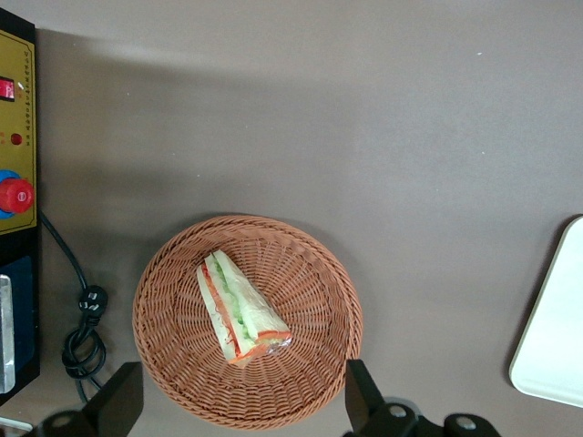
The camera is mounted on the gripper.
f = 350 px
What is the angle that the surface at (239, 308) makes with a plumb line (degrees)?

39°

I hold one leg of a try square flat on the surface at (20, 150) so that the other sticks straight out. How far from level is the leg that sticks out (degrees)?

2°

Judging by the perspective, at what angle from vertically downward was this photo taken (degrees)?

10°

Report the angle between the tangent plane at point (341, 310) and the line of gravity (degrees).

30°

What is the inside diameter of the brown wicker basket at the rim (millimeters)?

271 mm

